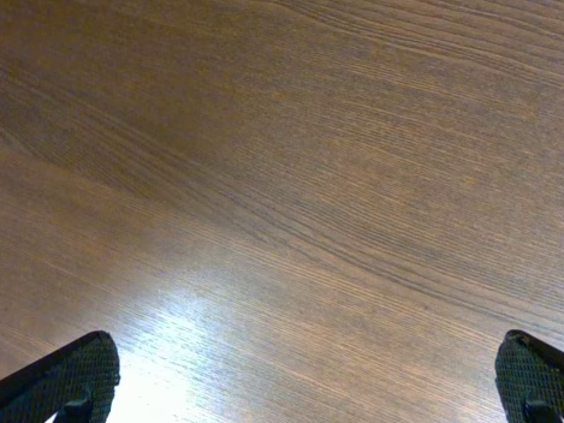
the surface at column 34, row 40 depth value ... 14 inches.
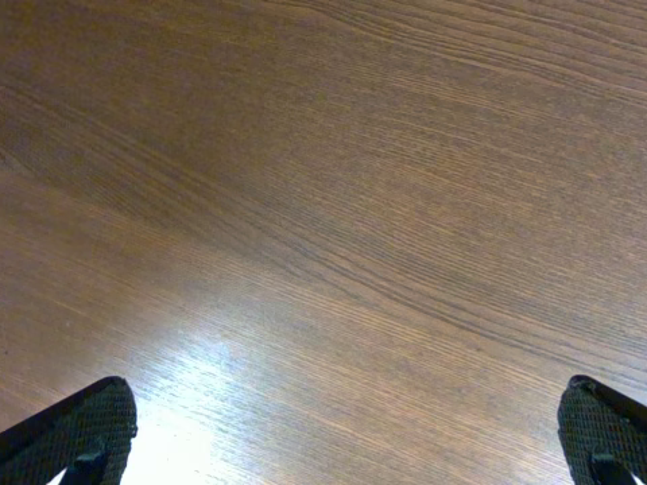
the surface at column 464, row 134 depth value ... 11 inches.
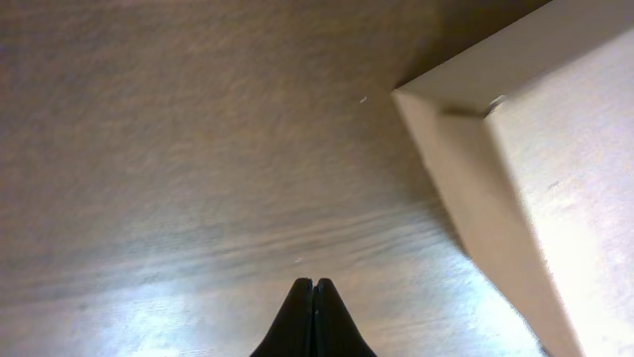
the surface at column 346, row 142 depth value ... 8 inches.
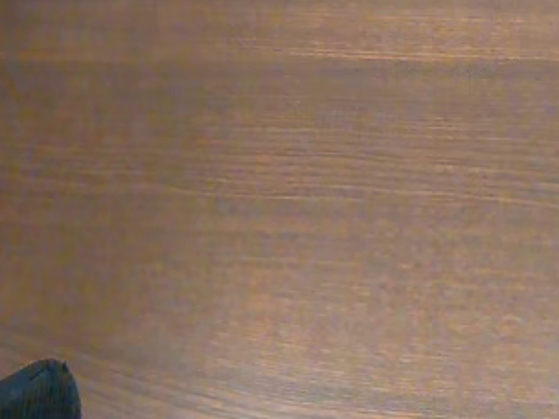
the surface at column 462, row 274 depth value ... 15 inches.
